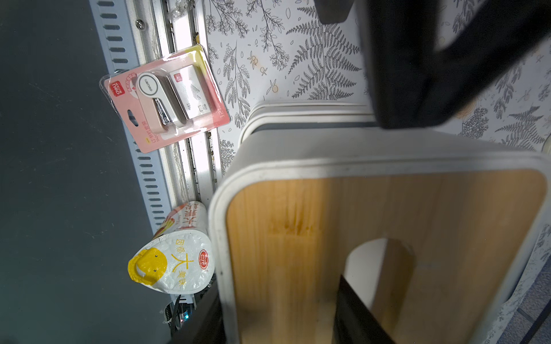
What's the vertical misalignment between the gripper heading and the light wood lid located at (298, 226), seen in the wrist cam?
About 4.4 cm up.
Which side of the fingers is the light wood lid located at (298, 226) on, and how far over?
0.6 cm to the right, approximately.
